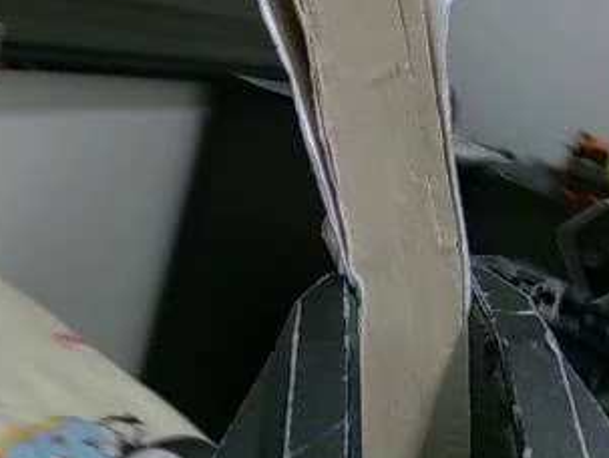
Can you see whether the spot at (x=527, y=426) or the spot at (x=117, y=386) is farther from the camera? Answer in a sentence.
Seen from the camera, of the spot at (x=527, y=426) and the spot at (x=117, y=386) the further one is the spot at (x=117, y=386).
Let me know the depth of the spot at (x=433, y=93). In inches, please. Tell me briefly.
The scene depth at the spot at (x=433, y=93) is 4.1 inches.
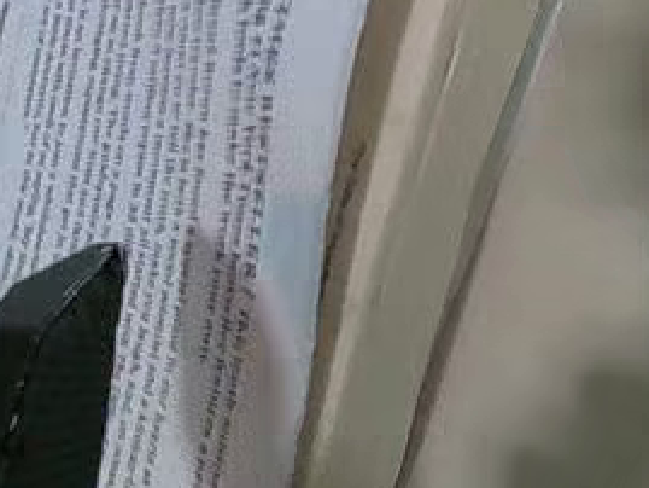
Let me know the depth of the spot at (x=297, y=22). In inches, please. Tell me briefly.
The scene depth at the spot at (x=297, y=22) is 4.3 inches.
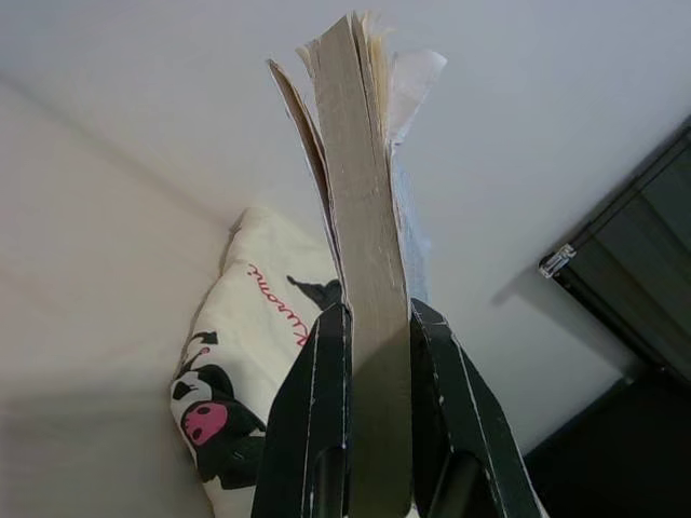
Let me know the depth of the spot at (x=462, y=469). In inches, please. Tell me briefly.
The scene depth at the spot at (x=462, y=469) is 2.6 inches.
